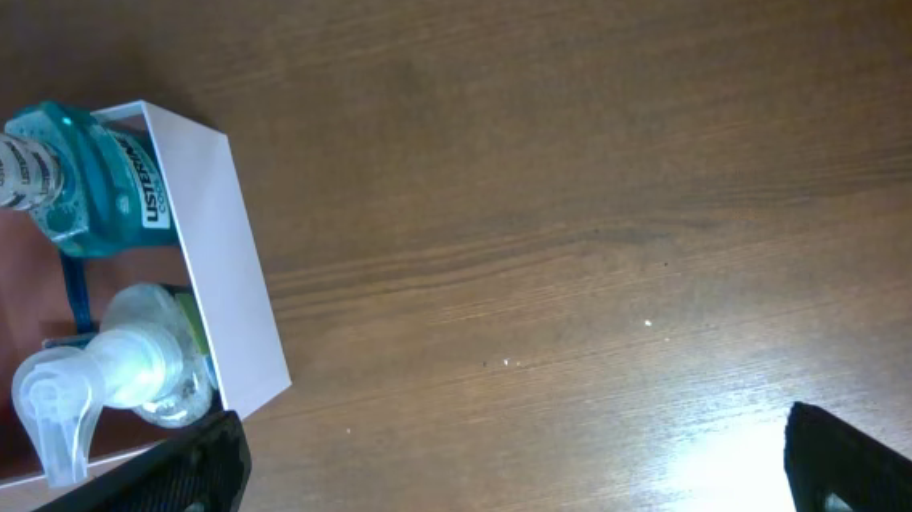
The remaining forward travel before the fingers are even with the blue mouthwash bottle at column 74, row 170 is 16.5cm.
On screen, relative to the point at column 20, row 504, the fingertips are higher.
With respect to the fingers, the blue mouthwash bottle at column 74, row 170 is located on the left.
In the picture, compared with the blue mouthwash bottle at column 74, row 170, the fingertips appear lower.
